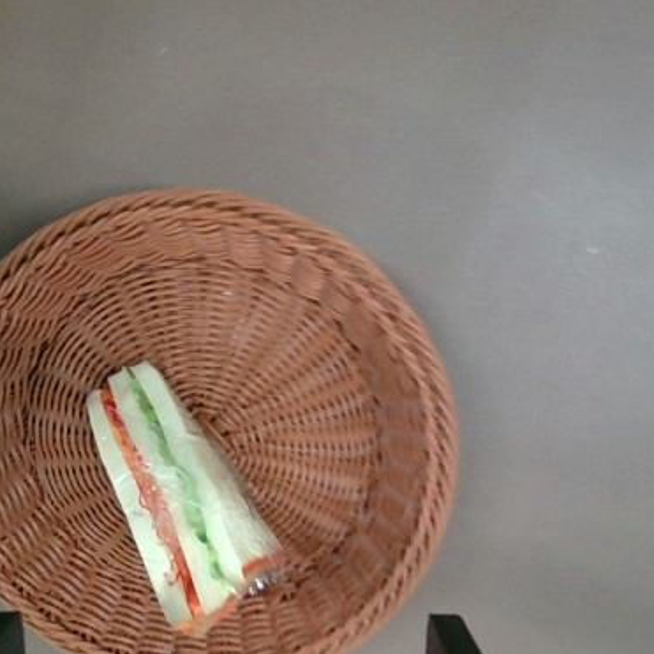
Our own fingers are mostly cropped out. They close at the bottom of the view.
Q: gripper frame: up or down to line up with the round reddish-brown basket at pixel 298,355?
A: up
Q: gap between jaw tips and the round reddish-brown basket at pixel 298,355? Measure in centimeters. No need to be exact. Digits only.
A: 25
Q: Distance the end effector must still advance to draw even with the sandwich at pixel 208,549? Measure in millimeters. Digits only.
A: 161
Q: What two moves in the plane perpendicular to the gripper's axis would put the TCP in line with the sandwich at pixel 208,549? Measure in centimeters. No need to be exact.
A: left 2; down 4
